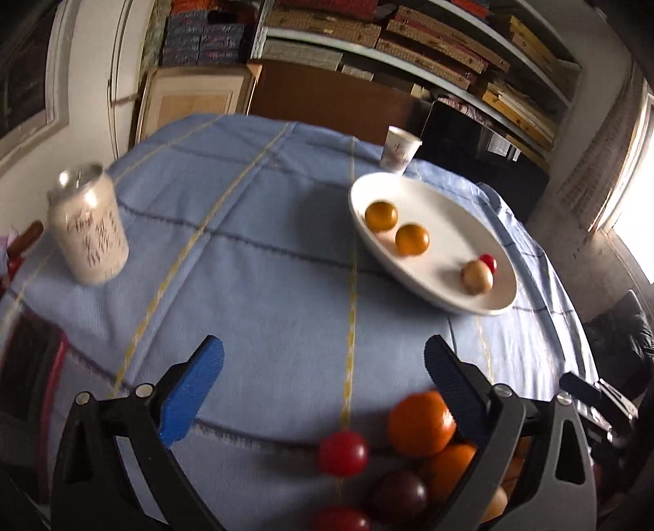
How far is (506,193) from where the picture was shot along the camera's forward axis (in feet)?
3.912

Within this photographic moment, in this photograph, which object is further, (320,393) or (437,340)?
(320,393)

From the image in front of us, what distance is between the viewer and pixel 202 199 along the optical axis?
260mm

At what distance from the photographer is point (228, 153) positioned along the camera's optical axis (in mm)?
352

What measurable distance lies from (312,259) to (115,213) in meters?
0.187

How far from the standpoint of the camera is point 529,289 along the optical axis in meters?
0.330

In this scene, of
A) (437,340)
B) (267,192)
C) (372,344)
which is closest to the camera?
(437,340)

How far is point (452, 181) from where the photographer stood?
0.557 metres

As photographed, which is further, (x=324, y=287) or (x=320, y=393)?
(x=324, y=287)

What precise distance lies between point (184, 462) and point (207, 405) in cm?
4.4

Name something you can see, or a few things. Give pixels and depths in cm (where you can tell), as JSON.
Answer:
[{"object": "red cherry tomato", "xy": [488, 262]}, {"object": "pale drink can", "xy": [88, 224]}, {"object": "paper cup", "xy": [399, 149], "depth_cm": 42.7}, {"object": "white plate", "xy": [487, 302], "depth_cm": 25.3}]

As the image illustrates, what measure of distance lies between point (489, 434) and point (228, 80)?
54.69 inches

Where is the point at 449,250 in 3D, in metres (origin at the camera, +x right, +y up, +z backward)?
(0.174, 0.026, -0.318)

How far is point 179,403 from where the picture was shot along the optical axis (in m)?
0.065

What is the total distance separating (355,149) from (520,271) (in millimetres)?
421

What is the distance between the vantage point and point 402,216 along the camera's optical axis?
1.119 feet

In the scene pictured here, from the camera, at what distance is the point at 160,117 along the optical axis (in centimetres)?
94.0

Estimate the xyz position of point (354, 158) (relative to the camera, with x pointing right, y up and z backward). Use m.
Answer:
(0.061, 0.223, -0.468)
